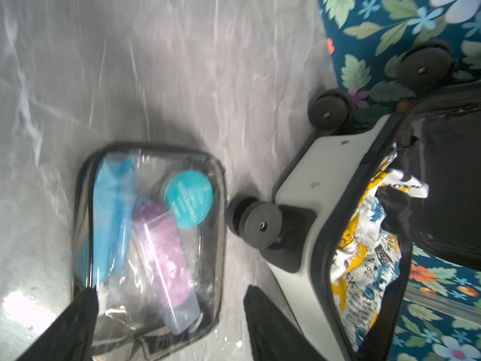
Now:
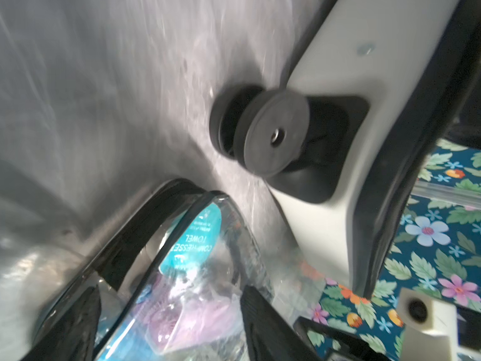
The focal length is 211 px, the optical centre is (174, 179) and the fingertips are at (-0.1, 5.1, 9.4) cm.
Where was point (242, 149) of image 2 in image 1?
[243, 230]
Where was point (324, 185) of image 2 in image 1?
[295, 260]
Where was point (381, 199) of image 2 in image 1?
[320, 269]
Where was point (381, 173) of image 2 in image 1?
[319, 254]
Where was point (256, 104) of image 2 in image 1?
[251, 207]
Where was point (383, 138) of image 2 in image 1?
[320, 235]
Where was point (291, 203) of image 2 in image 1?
[279, 273]
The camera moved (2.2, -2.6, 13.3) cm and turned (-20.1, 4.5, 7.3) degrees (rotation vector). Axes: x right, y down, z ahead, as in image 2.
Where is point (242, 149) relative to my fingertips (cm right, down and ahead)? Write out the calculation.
In image 1: (243, 230)
Lens distortion: small
Without the rotation = (243, 230) rotated by (20.1, -4.5, -7.3) degrees = (225, 147)
Parallax in x = 225 - 242 = -17 px
Pixels from centre = 225 - 174 = 51 px
Depth = (focal length · move right - pixels from centre · move ahead) / parallax = (211 · 2.2 - 51 · 13.3) / (-17) = (464.2 - 678.3) / (-17) = -214.1 / (-17) = 12.6 cm
Right of the camera = (x - centre x) · depth / focal length = (242 - 174) · 12.6 / 211 = 4.1 cm
Down from the camera = (y - centre y) · depth / focal length = (149 - 179) · 12.6 / 211 = -1.8 cm
Offset = (right, down, depth) - fingertips = (4.1, -1.8, 12.6) - (-0.1, 5.1, 9.4) = (4.2, -6.9, 3.2) cm
If I closed now, would that point be between the fingertips? no
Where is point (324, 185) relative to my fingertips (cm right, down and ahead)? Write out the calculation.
In image 1: (295, 260)
Lens distortion: small
Without the rotation = (295, 260) rotated by (20.1, -4.5, -7.3) degrees = (272, 168)
Parallax in x = 272 - 324 = -52 px
Pixels from centre = 272 - 174 = 98 px
Depth = (focal length · move right - pixels from centre · move ahead) / parallax = (211 · 2.2 - 98 · 13.3) / (-52) = (464.2 - 1303.4) / (-52) = -839.2 / (-52) = 16.1 cm
Right of the camera ≈ 11.6 cm
Down from the camera ≈ 0.4 cm
Offset = (right, down, depth) - fingertips = (11.6, 0.4, 16.1) - (-0.1, 5.1, 9.4) = (11.7, -4.7, 6.7) cm
If I closed now, would that point be between the fingertips? no
